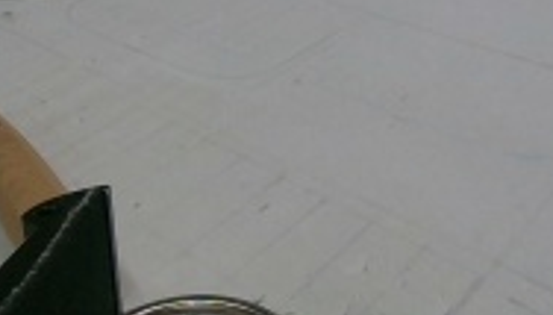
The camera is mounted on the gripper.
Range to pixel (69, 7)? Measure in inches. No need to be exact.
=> 14 in, roughly.
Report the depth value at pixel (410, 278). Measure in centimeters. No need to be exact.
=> Roughly 19 cm.
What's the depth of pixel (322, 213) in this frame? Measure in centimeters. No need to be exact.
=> It's about 21 cm away.
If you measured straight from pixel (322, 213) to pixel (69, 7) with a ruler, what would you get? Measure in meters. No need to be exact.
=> About 0.22 m apart.
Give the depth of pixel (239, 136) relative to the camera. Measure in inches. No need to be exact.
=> Close to 10 in.
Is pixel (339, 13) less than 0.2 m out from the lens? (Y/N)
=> N
